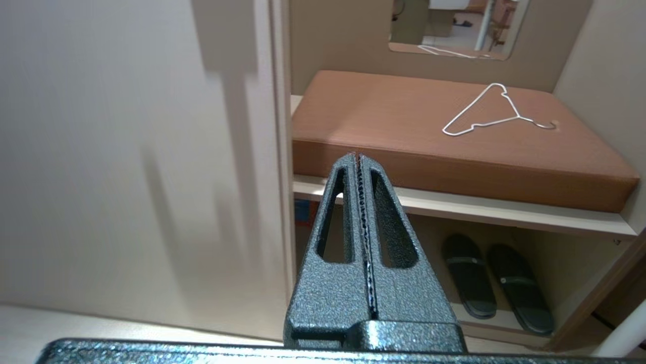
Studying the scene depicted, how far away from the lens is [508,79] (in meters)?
0.952

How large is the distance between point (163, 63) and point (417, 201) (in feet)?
1.635

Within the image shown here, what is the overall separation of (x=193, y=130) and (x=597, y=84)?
906 millimetres

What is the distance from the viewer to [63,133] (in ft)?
1.750

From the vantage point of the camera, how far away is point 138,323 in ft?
2.830

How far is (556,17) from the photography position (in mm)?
846

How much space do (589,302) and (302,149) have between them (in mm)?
728

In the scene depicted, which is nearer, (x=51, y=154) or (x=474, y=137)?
(x=51, y=154)

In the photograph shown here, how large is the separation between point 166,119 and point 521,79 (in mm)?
958

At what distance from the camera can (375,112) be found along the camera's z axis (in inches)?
29.98

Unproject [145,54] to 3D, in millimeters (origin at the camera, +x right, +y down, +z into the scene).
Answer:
(-242, -176, 442)

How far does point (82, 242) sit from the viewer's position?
695 mm

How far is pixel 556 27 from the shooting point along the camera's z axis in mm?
860

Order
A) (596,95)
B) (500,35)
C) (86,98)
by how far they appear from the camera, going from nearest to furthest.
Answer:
(86,98)
(596,95)
(500,35)

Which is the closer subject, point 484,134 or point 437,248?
point 484,134

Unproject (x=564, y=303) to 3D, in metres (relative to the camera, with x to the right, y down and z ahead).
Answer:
(0.582, 0.286, 0.777)

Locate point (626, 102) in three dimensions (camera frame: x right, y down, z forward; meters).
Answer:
(0.629, -0.169, 0.671)

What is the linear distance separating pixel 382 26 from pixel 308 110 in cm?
38.1

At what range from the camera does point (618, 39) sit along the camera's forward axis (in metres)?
0.715

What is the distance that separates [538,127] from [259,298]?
0.735m

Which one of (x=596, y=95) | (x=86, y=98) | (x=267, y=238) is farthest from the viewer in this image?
(x=596, y=95)

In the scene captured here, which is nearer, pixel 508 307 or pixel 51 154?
pixel 51 154

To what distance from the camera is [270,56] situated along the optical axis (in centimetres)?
42.5
